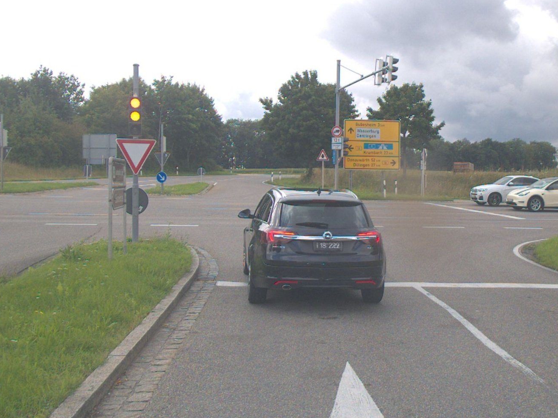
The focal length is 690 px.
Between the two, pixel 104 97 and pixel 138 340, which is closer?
pixel 138 340

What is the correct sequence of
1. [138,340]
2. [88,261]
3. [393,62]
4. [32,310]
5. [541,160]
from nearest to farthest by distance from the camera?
[138,340]
[32,310]
[88,261]
[541,160]
[393,62]

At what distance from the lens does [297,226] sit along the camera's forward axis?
27.5 feet

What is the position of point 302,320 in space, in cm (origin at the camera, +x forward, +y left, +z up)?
(804, -28, -124)

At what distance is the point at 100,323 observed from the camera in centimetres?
686

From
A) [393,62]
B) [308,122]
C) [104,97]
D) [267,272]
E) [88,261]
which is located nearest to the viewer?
[267,272]

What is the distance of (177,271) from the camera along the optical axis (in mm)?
10637

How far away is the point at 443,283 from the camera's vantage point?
11099 millimetres

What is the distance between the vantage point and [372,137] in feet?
132

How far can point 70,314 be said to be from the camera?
7.12 meters

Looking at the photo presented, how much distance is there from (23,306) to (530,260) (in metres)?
10.8

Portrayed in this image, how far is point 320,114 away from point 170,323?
205 feet

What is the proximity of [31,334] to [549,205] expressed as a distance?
30427 millimetres

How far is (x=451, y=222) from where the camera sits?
24908mm

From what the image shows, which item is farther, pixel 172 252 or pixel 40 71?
pixel 40 71

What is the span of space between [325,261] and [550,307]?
3.13m

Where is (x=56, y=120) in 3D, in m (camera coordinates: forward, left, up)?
(70.44, 22.02, 8.44)

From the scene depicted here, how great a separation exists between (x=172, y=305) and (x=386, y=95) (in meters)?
50.8

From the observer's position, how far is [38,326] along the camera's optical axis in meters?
6.60

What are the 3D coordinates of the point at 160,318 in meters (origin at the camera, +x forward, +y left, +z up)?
(7.45, 1.24, -1.10)

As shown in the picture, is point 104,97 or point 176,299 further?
point 104,97

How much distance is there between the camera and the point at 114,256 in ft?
38.7

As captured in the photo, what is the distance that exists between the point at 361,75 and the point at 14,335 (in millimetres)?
30039
